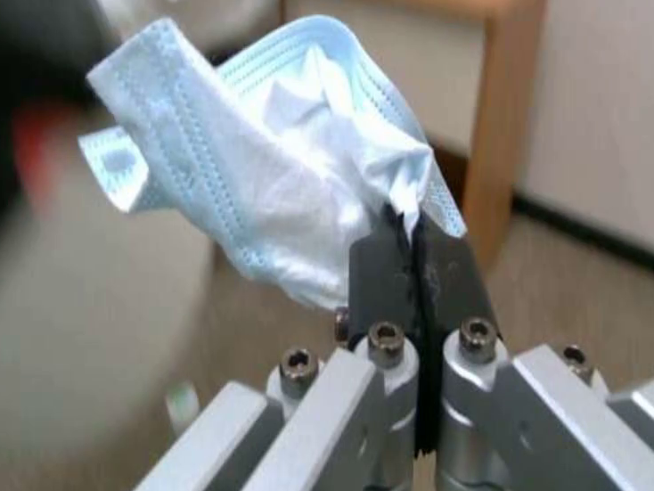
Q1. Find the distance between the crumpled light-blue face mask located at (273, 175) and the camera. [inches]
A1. ~5.3 inches

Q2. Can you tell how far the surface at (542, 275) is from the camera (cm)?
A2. ~91.3 centimetres

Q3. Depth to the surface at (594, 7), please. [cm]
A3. ~78.4 centimetres

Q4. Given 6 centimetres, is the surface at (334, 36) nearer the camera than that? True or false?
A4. False

